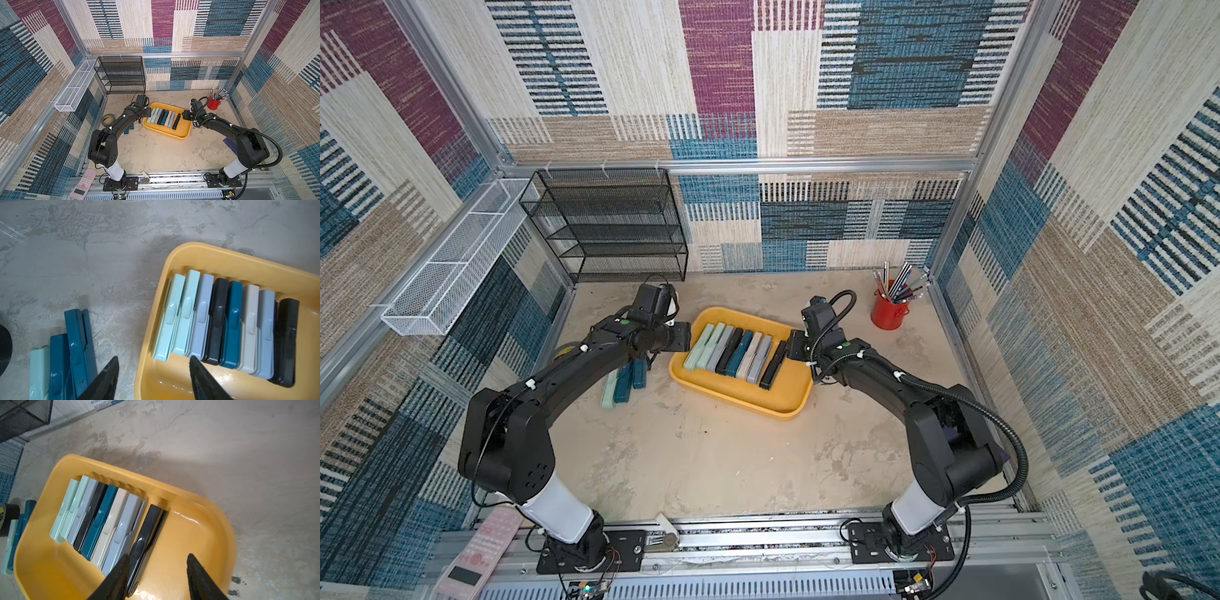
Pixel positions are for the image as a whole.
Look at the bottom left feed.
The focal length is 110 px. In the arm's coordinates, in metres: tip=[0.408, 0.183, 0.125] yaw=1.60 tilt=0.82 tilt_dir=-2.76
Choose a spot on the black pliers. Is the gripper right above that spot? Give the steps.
Black pliers: at (149, 529)
Going straight down, the gripper lands at: (180, 549)
Error right in the image ≈ -0.041 m
Error up in the image ≈ 0.029 m
Image right, in the arm's axes = (cos(yaw), sin(yaw)) = (cos(1.60), sin(1.60)) = (-0.029, 1.000)
Image up, in the arm's axes = (-sin(yaw), cos(yaw)) = (-1.000, -0.029)
Move = error right × image right + error up × image up = -0.041 × (-0.029, 1.000) + 0.029 × (-1.000, -0.029) = (-0.028, -0.042) m
Goal = tip + move = (0.408, 0.183) + (-0.028, -0.042) = (0.380, 0.141) m
Distance to move = √((-0.028)² + (-0.042)²) = 0.050 m
Lined up (within 0.02 m)? 0.050 ≥ 0.02, so no
